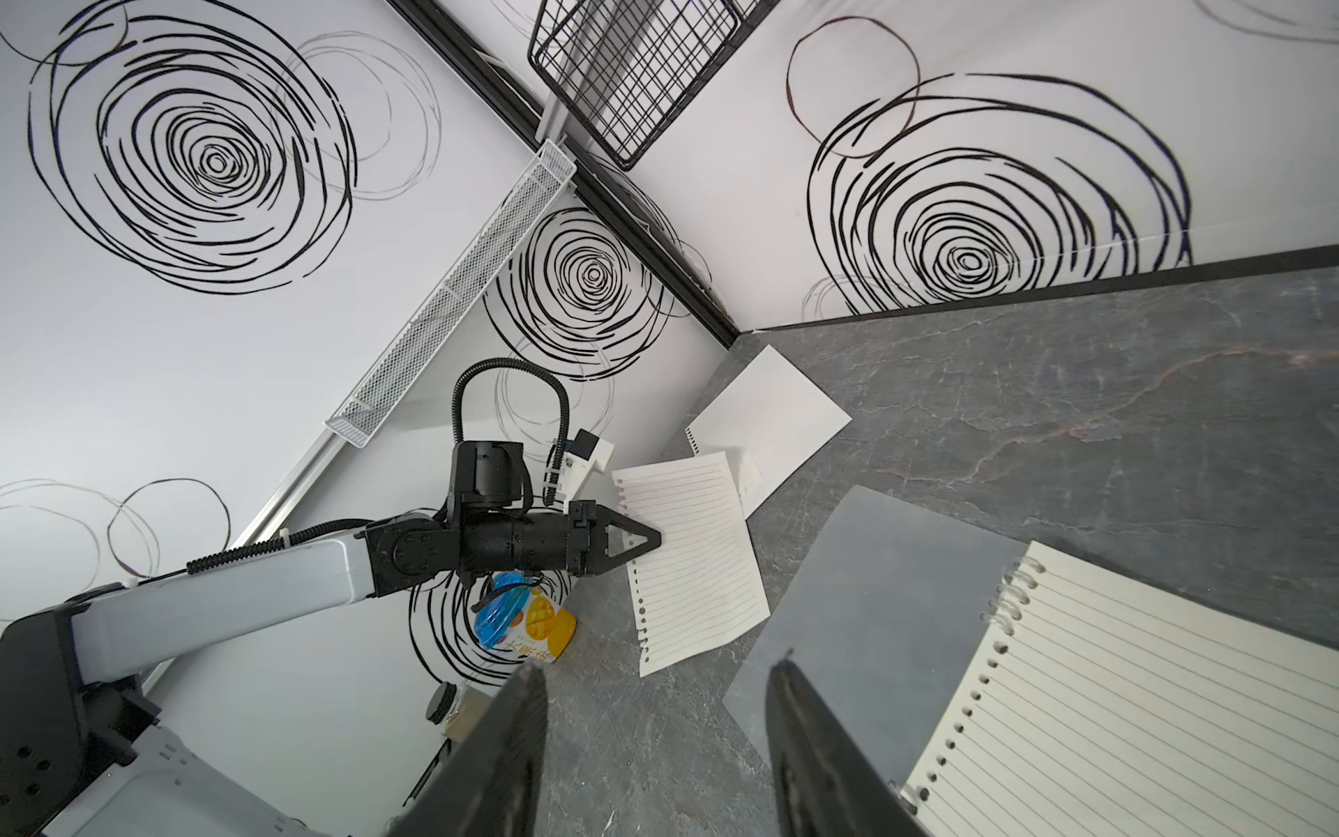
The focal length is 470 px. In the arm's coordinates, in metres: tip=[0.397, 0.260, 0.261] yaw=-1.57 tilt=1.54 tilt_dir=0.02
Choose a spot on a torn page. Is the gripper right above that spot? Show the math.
Torn page: pixel (695, 580)
Going straight down, the gripper lands: below the picture
Error right in the picture: about -0.171 m
Error up in the picture: about 0.304 m
Picture right, in the arm's axes = (cos(yaw), sin(yaw)) = (cos(-1.57), sin(-1.57)) = (0.001, -1.000)
Picture up, in the arm's axes = (-sin(yaw), cos(yaw)) = (1.000, 0.001)
Move = error right * picture right + error up * picture up = -0.171 * (0.001, -1.000) + 0.304 * (1.000, 0.001) = (0.304, 0.171) m
New position = tip + move = (0.397, 0.260) + (0.304, 0.171) = (0.701, 0.431) m
Distance to move = sqrt(0.304^2 + 0.171^2) = 0.349 m
Lined up (within 0.02 m)? 0.349 >= 0.02, so no
